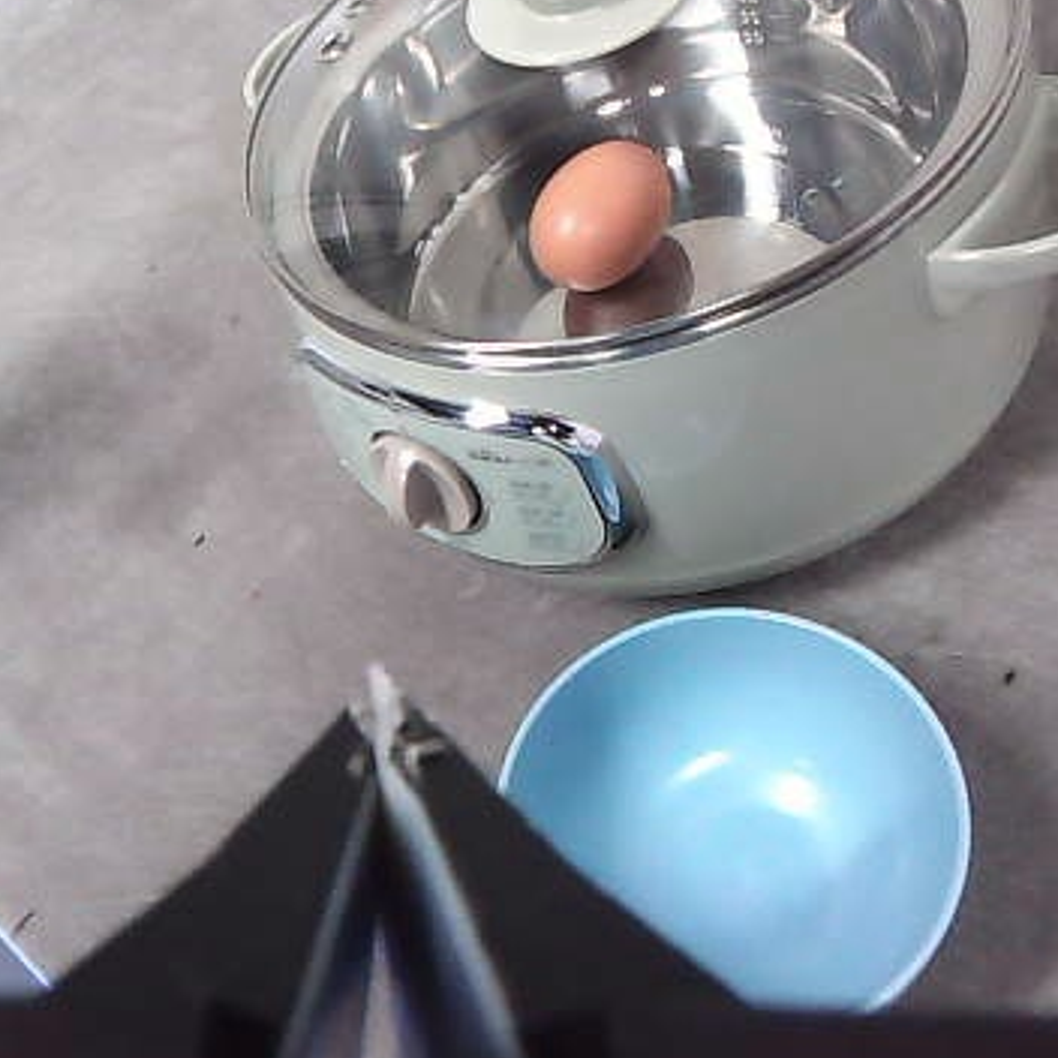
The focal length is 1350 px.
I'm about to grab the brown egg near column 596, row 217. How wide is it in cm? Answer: ~4.2 centimeters
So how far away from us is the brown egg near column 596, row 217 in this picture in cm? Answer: ~45.5 centimeters
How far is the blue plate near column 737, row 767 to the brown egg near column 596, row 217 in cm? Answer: ~18.5 centimeters
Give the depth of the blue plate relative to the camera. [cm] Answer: ~39.5 centimeters
